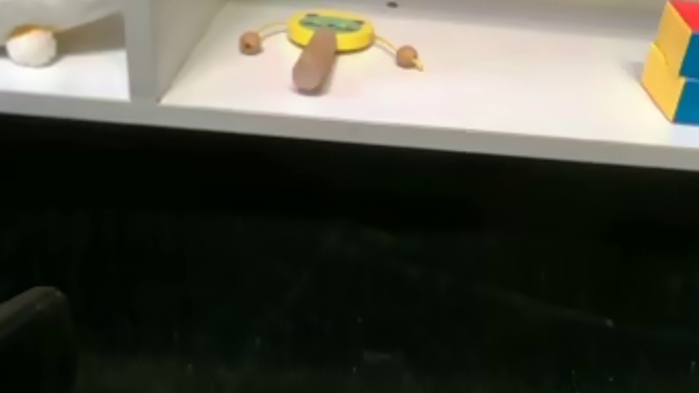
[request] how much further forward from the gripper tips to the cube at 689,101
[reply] 0.235 meters in the pointing direction.
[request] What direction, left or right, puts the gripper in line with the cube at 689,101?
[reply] Right for the cube at 689,101.
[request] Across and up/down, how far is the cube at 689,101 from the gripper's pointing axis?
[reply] Move the gripper 0.149 meters to the right and 0.091 meters down.
